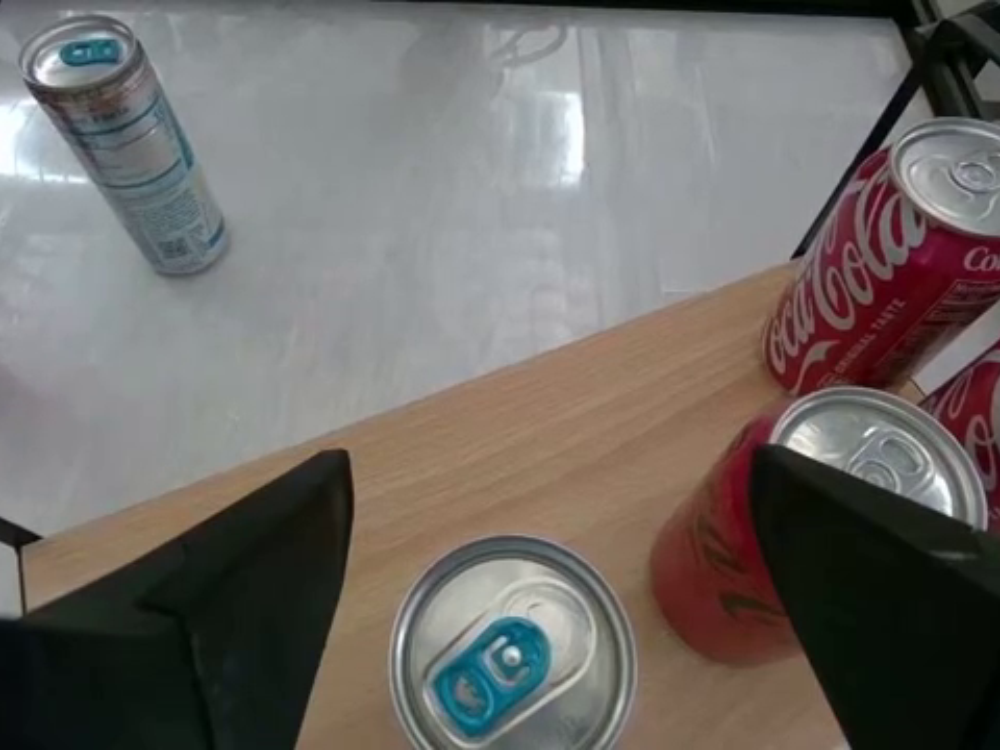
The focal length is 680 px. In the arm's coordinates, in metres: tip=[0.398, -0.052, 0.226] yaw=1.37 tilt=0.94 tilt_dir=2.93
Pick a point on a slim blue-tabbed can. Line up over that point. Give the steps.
Slim blue-tabbed can: at (511, 646)
Going straight down, the gripper lands at: (533, 573)
Offset right in the picture: about -0.004 m
Offset up in the picture: about -0.014 m
Picture right, in the arm's axes = (cos(yaw), sin(yaw)) = (cos(1.37), sin(1.37)) = (0.199, 0.980)
Picture up, in the arm's axes = (-sin(yaw), cos(yaw)) = (-0.980, 0.199)
Move = offset right * picture right + offset up * picture up = -0.004 * (0.199, 0.980) + (-0.014) * (-0.980, 0.199) = (0.013, -0.007) m
Target = tip + move = (0.398, -0.052) + (0.013, -0.007) = (0.411, -0.059) m
Length of the move = sqrt(0.013^2 + (-0.007)^2) = 0.015 m
Lined up before the move (within 0.02 m)? 0.015 < 0.02, so yes
